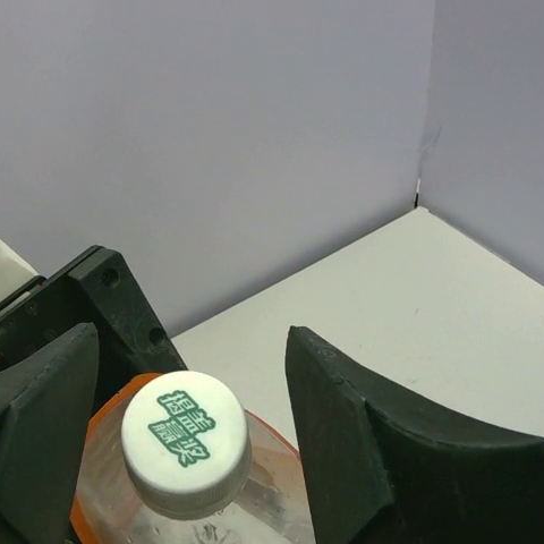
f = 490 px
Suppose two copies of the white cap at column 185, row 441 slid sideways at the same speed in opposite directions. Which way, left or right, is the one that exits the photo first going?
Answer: Left
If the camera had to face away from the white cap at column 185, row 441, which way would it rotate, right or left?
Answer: Right
